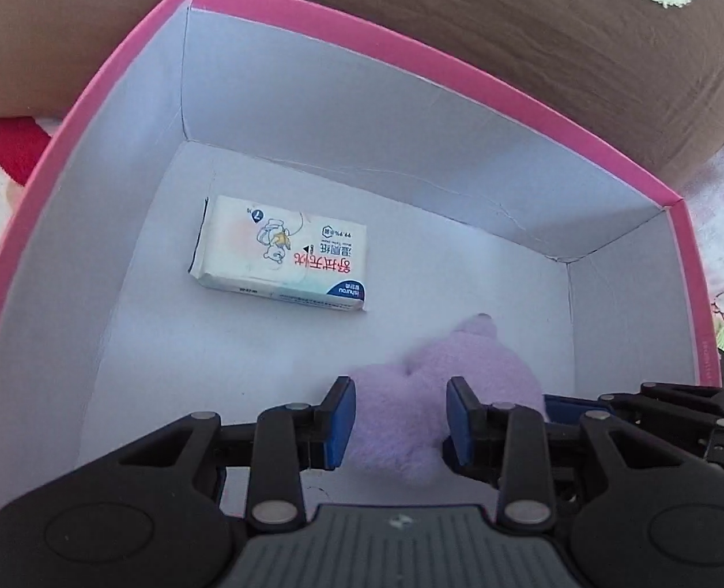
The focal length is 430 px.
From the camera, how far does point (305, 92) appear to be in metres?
0.181

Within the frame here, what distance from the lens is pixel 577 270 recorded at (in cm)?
28.0

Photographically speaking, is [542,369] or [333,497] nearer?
[333,497]

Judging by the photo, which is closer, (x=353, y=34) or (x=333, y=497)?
(x=353, y=34)

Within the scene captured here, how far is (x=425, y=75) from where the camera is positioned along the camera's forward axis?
164 millimetres

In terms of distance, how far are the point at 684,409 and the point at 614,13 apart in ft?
0.597

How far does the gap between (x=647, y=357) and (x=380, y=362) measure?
15.4 cm

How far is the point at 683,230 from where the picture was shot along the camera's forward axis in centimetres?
19.6

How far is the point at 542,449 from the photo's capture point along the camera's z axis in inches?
3.04

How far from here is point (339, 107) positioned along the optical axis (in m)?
0.188

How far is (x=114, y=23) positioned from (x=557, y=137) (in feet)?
0.711

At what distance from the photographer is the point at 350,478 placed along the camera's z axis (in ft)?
0.627

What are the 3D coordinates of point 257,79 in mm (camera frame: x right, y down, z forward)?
(-50, -97, 176)

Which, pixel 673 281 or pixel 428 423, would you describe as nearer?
pixel 428 423

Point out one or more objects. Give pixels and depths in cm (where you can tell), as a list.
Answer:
- pink box (106, 75): 10.2 cm
- lilac plush toy (441, 387)
- white tissue pack (283, 262): 19.5 cm
- brown cushion (451, 6): 15.1 cm

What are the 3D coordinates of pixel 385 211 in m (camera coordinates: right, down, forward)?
(0.013, -0.049, 0.250)

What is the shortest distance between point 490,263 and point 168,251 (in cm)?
19.1

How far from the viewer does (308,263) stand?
198 millimetres
